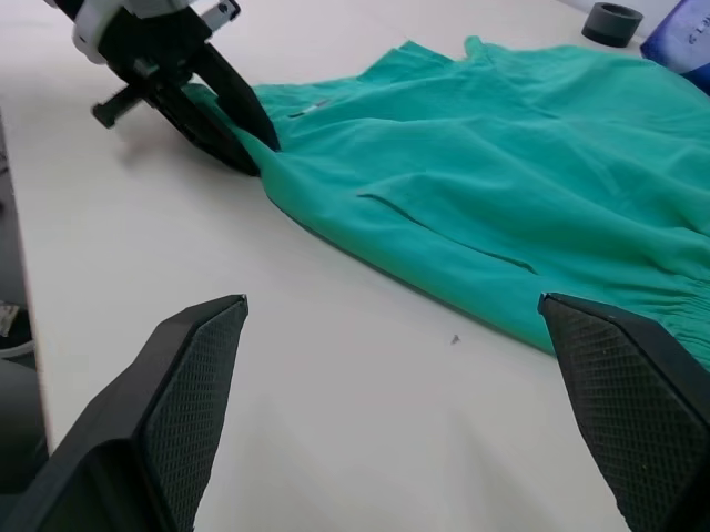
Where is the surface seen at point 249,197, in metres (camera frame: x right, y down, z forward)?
(-0.057, -0.039, 0.243)

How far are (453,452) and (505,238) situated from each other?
12.5cm

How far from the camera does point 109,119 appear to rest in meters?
0.251

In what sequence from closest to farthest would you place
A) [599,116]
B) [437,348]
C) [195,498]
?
[195,498] → [437,348] → [599,116]

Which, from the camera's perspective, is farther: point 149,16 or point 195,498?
point 149,16

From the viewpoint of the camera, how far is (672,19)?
1.525 feet

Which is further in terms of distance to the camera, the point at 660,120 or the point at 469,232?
the point at 660,120

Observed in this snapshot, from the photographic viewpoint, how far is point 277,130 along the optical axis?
291 mm

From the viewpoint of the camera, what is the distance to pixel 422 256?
218mm

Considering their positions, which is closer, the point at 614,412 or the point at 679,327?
the point at 614,412

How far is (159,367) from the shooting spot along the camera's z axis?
66 mm

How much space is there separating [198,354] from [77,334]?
136mm

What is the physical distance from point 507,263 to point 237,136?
0.564ft

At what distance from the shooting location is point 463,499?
0.482 ft

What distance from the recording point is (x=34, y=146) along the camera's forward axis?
248 mm

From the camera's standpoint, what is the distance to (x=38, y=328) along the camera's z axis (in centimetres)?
17.8

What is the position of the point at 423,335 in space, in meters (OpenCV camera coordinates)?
(0.032, 0.030, 0.194)

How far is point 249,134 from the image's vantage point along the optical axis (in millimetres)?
268

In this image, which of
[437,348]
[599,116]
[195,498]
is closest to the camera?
[195,498]

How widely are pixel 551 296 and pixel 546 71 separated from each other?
411 millimetres

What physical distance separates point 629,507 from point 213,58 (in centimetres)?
27.8

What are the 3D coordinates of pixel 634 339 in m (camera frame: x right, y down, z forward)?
(0.045, 0.012, 0.070)

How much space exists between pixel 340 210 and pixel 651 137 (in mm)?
229
